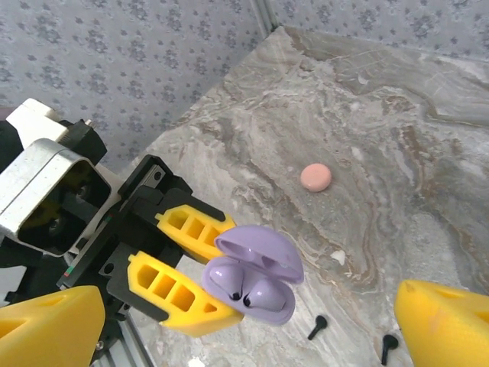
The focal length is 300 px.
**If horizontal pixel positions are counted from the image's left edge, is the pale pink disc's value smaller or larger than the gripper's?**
Larger.

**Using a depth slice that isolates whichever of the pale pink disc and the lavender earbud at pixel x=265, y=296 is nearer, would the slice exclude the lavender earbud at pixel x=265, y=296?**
No.

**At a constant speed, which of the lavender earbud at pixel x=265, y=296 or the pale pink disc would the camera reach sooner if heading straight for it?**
The lavender earbud.

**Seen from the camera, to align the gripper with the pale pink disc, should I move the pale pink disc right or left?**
Left.

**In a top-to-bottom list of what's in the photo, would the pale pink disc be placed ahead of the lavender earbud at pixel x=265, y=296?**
Yes.

